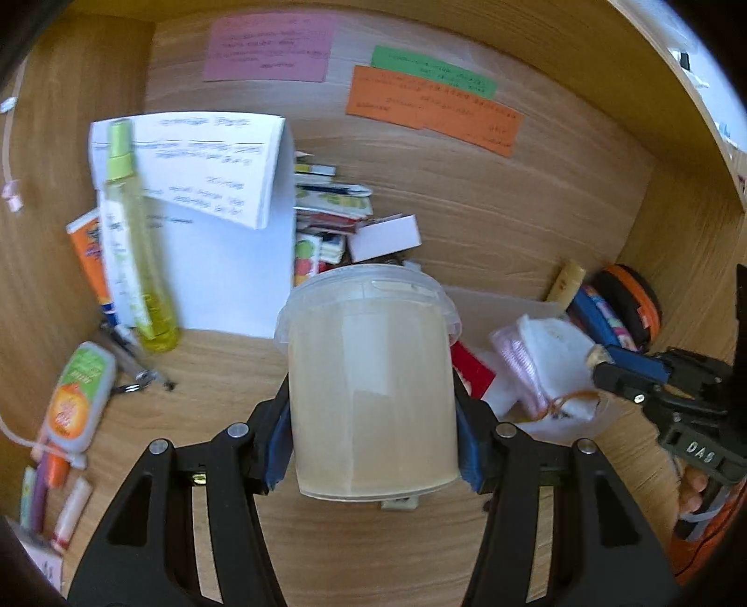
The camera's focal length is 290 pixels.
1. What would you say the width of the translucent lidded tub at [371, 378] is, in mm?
Around 50 millimetres.
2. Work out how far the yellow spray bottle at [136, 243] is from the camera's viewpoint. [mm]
Around 169 millimetres.
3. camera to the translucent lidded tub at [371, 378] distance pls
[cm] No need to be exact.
Around 7 centimetres.
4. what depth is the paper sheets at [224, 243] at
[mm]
Around 217 millimetres.
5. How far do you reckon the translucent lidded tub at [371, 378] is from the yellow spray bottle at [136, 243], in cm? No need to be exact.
Around 22 centimetres.
